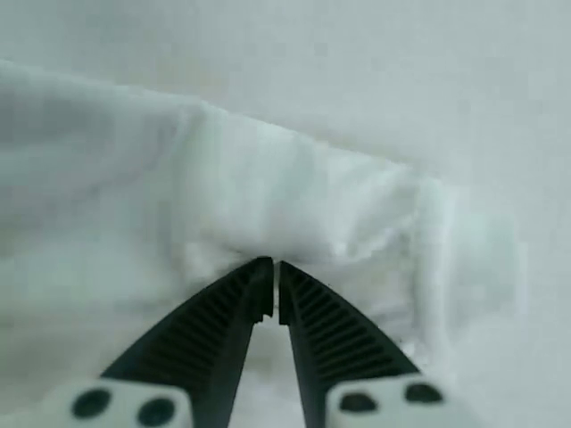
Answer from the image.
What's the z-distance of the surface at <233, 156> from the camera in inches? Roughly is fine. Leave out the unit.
5

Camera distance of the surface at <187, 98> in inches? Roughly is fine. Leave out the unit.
5

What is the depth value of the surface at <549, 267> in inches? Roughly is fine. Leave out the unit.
6

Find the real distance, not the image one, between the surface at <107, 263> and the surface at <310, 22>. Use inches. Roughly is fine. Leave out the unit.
4

